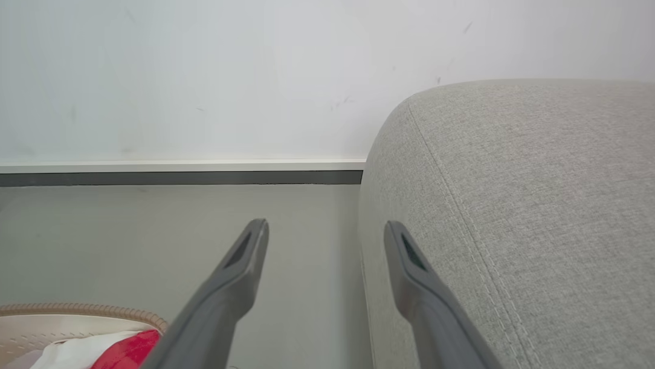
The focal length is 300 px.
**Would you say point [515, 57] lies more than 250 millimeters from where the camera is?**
yes

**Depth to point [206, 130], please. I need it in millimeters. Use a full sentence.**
Point [206, 130] lies at roughly 658 millimeters from the camera.

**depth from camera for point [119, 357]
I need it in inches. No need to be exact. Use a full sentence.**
Point [119, 357] has a depth from the camera of 11 inches.

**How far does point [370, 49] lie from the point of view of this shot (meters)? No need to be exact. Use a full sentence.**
The depth of point [370, 49] is 0.56 meters.

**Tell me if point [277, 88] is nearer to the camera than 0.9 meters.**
yes

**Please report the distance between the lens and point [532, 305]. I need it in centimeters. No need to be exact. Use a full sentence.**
The distance from the camera to point [532, 305] is 14 centimeters.

